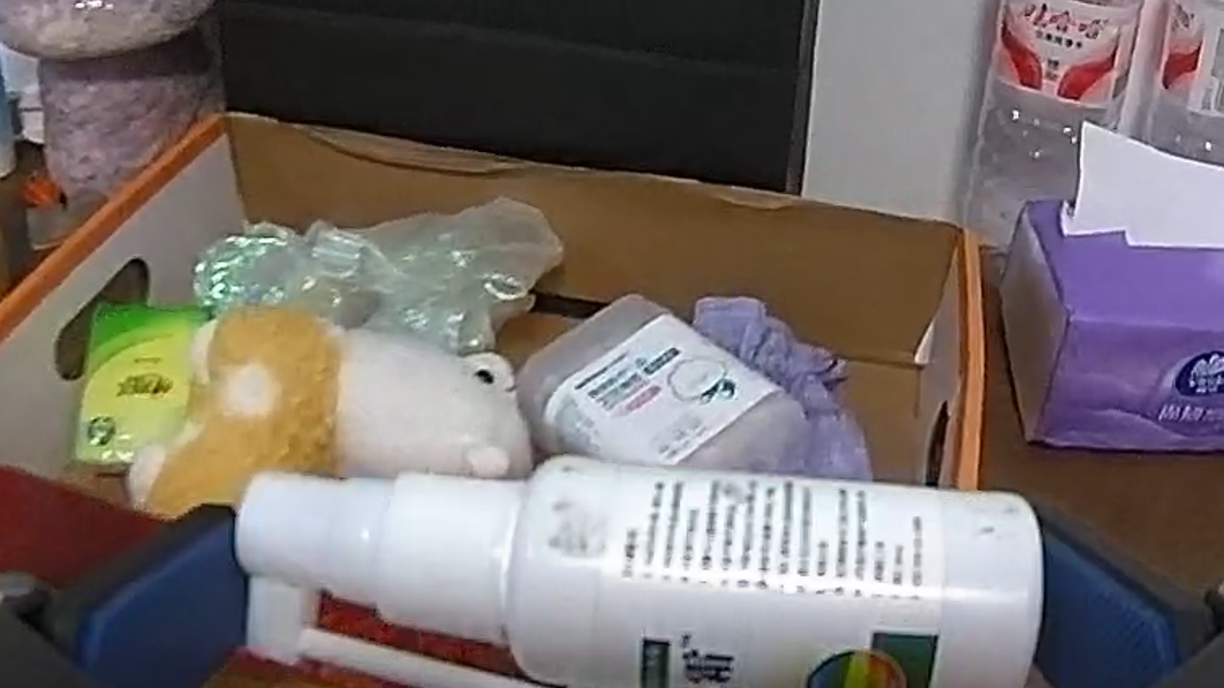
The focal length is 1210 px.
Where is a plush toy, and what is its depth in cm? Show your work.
Pixel: (282, 384)
Edge pixels: (190, 414), (513, 377)
Size in pixels = sqrt((513 - 190)^2 + (414 - 377)^2) = 325 px
Actual size ≈ 11.1 cm
Distance from the camera = focal length * actual size / size in pixels = 1210 * 11.1 / 325 = 41.3 cm
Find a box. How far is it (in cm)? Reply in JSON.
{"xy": [1145, 348], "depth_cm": 42.7}
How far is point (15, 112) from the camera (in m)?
0.636
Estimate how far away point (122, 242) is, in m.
0.454
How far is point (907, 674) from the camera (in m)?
0.117
